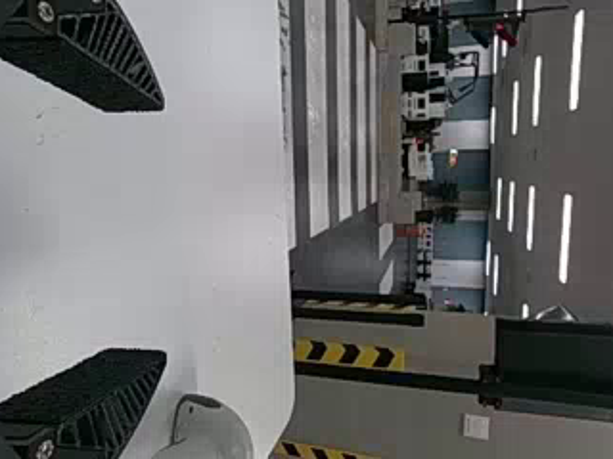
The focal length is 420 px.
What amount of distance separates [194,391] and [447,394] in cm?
210.6

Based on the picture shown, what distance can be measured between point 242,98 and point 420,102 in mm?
8818

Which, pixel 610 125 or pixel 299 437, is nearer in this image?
pixel 299 437

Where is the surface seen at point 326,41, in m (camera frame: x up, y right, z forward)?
(1.605, 0.173, 3.512)

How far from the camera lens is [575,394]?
126.0 cm

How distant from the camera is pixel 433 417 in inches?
86.96

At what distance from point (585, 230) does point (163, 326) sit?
5.806 m

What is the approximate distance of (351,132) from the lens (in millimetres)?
4556

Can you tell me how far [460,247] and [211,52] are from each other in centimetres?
1236.3

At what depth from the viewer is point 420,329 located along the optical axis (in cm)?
253.6

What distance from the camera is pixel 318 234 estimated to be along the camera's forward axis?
346.1 centimetres

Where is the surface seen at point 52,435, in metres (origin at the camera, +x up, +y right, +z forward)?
(-0.062, -0.076, 0.126)

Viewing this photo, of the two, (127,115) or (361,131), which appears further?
(361,131)

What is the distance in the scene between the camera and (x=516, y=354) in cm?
139.6

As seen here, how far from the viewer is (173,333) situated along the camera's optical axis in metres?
0.367

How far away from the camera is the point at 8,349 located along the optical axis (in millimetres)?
229

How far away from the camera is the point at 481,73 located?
1117.1 cm

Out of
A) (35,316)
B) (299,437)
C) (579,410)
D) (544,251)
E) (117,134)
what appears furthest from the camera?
(544,251)

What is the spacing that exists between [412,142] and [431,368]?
23.815ft

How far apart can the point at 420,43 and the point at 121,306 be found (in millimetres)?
9123

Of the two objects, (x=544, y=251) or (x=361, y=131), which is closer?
(x=361, y=131)

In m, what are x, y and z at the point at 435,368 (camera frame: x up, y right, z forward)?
(-0.741, 0.690, 2.196)

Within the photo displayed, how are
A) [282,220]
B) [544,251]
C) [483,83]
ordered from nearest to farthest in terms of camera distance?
1. [282,220]
2. [544,251]
3. [483,83]
